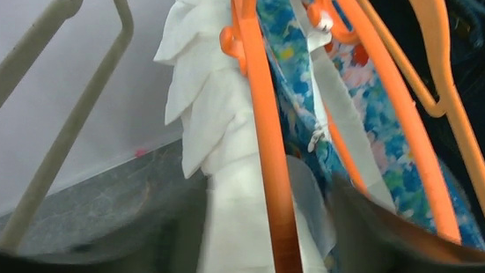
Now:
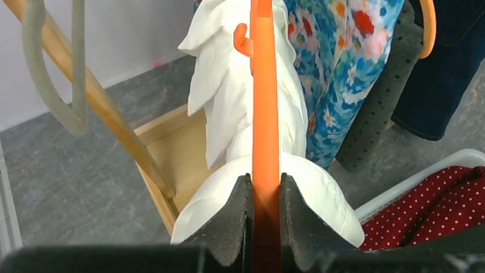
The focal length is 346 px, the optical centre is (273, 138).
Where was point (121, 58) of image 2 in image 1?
[95, 151]
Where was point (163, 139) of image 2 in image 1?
hidden
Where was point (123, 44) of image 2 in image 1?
[98, 138]
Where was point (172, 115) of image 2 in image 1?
hidden
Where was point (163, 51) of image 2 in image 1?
[145, 139]
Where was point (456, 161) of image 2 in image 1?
out of view
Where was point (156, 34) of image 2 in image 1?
[137, 124]
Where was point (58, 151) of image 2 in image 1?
hidden
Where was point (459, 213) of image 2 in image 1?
out of view
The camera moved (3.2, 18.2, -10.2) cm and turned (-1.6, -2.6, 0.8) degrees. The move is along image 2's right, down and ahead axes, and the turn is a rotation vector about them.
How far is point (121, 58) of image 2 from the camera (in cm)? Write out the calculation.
Same point in image 1: (95, 151)
Lens distortion: small
With the camera's turn undone = (95, 151) rotated by (1.6, 2.6, -0.8) degrees = (115, 143)
Disparity in y = 143 - 58 = 85 px
Pixels from centre = 143 - 138 = 5 px
Depth = (focal length * move down - pixels from centre * move ahead) / disparity = (346 * 18.2 - 5 * (-10.2)) / 85 = (6297.2 - (-51)) / 85 = 6348.2 / 85 = 74.7 cm
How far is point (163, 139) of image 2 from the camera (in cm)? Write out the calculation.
Same point in image 1: hidden, so can't triangulate
Depth: about 68.7 cm
